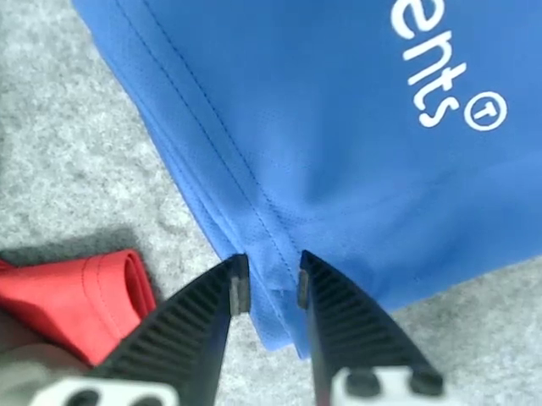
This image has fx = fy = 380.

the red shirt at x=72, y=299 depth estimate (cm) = 13.1
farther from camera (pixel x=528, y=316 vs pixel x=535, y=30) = pixel x=528, y=316
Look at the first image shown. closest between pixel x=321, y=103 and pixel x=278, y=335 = pixel x=321, y=103
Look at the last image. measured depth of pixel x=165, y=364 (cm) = 8.3
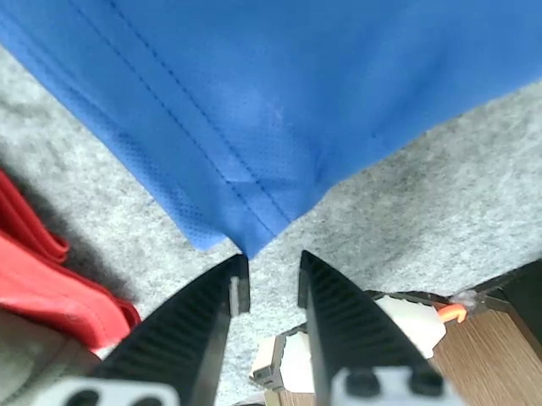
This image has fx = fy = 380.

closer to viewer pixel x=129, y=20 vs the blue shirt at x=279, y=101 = pixel x=129, y=20
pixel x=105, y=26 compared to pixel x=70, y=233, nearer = pixel x=105, y=26
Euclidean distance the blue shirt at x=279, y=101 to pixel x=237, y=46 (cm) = 2.2
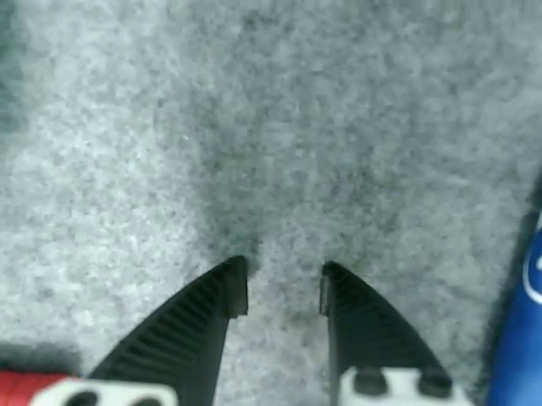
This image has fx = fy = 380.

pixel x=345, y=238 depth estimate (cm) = 12.5
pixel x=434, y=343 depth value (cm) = 14.6
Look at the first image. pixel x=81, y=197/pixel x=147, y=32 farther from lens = pixel x=81, y=197
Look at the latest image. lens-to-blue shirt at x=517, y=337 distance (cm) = 13.2
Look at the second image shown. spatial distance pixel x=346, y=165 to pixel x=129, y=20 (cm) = 8.5
